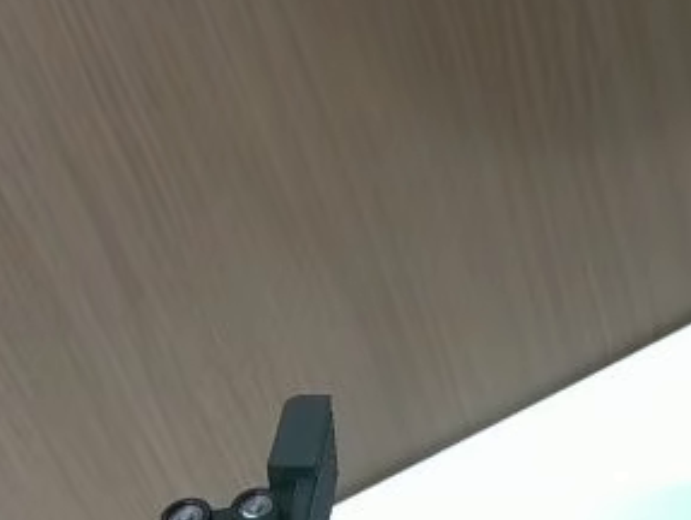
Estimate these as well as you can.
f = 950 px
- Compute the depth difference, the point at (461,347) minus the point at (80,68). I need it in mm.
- approx. 80 millimeters
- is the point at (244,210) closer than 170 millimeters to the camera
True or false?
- false
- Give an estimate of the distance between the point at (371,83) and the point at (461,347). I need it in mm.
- approx. 126 millimeters
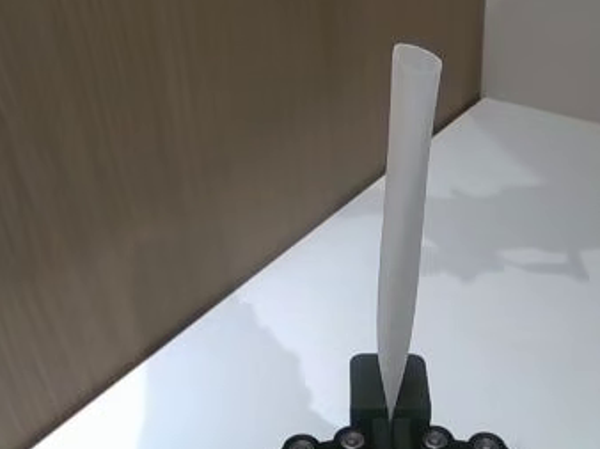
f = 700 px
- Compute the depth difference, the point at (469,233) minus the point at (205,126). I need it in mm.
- approx. 114 millimeters
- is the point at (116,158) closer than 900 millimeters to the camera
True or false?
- true
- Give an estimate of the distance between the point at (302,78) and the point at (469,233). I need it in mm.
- approx. 196 millimeters
